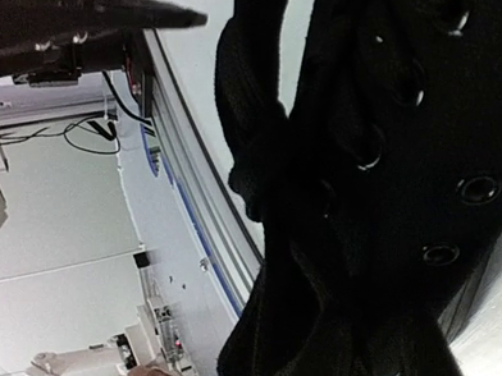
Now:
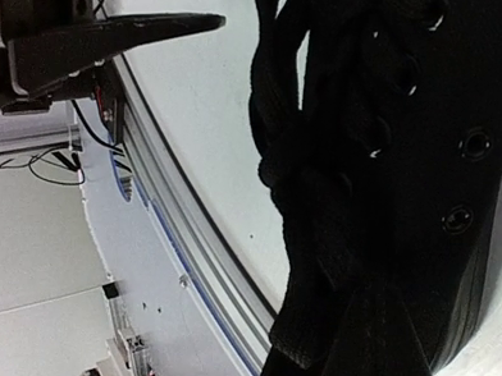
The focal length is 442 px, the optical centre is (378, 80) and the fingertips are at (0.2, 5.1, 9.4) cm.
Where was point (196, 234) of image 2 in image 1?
[216, 219]
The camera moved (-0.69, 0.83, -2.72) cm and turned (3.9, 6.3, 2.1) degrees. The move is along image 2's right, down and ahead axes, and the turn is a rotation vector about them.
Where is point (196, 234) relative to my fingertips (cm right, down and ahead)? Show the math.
In image 1: (216, 219)
Lens distortion: too large to triangulate
Depth ≈ 29.6 cm
Right of the camera ≈ -13.5 cm
Down from the camera ≈ 11.5 cm
From the fingertips = (right, down, depth) - fingertips = (-13.5, 11.5, 29.6) - (0.2, 5.1, 9.4) = (-13.7, 6.4, 20.2) cm
Between the fingers? no
